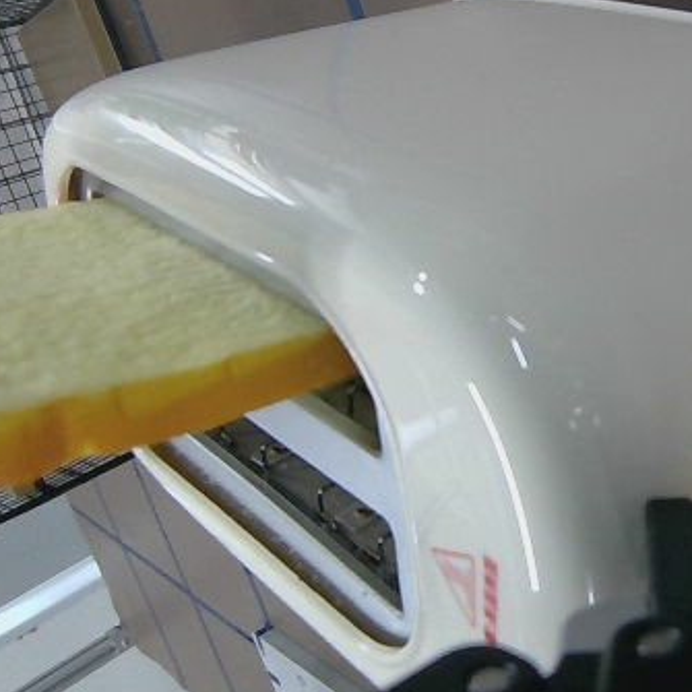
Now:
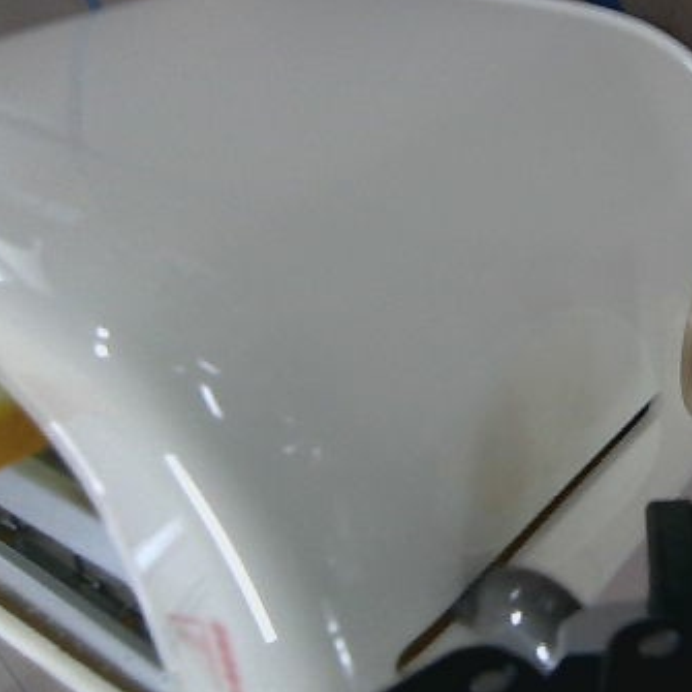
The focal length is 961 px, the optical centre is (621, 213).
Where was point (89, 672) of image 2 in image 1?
[330, 605]
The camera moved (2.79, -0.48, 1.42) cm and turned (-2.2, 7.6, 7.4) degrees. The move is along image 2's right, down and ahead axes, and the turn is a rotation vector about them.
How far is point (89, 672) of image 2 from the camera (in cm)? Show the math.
In image 1: (330, 605)
Lens distortion: small
Corrected for the turn = (330, 605) rotated by (2.2, -7.6, -7.4) degrees = (244, 623)
Parallax in x = 244 - 89 = 155 px
Pixels from centre = 244 - 621 = -377 px
Depth = (focal length · move right - pixels from centre · move ahead) / parallax = (961 · 2.79 - (-377) · 1.42) / 155 = (2681.19 - (-535.34)) / 155 = 3216.53 / 155 = 20.8 cm
